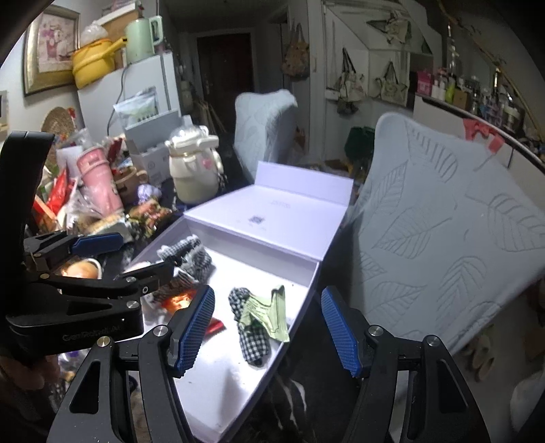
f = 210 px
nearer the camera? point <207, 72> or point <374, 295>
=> Of point <207, 72> and point <374, 295>, the one in front from the camera's view is point <374, 295>.
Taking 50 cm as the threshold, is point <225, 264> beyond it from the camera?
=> nope
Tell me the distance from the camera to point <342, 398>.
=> Judging by eye, point <342, 398> is 16.2 cm from the camera.
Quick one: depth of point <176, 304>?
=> The depth at point <176, 304> is 22.6 cm.
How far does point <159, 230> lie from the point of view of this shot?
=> The range from the camera to point <159, 230> is 38.5 cm.
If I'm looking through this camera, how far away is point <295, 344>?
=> Measured from the camera, point <295, 344> is 21.9 cm away.
